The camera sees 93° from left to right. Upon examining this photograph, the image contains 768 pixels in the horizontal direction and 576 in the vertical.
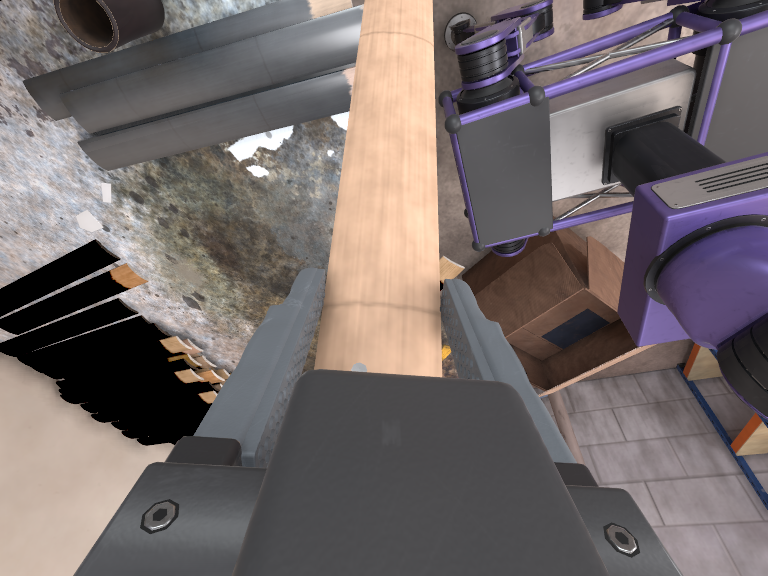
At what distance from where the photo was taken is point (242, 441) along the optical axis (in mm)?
76

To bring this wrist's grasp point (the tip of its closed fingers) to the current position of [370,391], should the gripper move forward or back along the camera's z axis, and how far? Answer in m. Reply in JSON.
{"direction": "back", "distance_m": 0.122}

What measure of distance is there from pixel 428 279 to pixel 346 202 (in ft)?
0.20

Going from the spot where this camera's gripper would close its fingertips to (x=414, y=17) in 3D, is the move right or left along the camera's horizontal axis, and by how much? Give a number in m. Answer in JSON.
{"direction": "right", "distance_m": 0.023}

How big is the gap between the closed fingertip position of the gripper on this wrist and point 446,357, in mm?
797

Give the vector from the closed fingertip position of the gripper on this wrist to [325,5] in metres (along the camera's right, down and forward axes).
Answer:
(-0.068, -0.330, 0.253)

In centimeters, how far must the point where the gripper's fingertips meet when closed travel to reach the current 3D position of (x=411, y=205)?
5.0

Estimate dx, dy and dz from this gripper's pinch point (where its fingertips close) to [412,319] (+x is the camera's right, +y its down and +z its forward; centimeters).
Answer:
(1.3, 1.3, -1.0)

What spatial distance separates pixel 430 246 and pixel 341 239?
4.4 centimetres

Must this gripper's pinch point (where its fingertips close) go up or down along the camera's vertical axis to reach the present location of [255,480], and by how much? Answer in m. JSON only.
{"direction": "down", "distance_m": 0.030}

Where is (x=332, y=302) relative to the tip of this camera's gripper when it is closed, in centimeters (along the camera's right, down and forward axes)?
(-2.3, 0.6, -0.7)

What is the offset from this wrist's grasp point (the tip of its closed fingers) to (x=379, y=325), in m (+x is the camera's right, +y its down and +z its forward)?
(-0.002, 0.015, -0.014)

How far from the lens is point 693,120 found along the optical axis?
667 millimetres

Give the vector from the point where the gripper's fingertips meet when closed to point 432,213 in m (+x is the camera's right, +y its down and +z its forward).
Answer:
(0.026, -0.040, 0.022)

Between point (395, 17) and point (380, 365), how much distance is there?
259 millimetres

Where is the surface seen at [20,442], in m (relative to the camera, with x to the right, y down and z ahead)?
(-0.950, 0.404, 0.945)

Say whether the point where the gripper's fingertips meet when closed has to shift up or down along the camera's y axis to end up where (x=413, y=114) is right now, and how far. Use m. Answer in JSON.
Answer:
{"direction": "up", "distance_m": 0.106}

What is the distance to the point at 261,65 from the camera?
0.46 metres

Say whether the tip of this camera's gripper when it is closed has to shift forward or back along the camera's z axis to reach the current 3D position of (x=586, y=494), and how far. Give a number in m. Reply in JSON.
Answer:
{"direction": "back", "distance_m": 0.109}

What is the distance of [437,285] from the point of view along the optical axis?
172mm
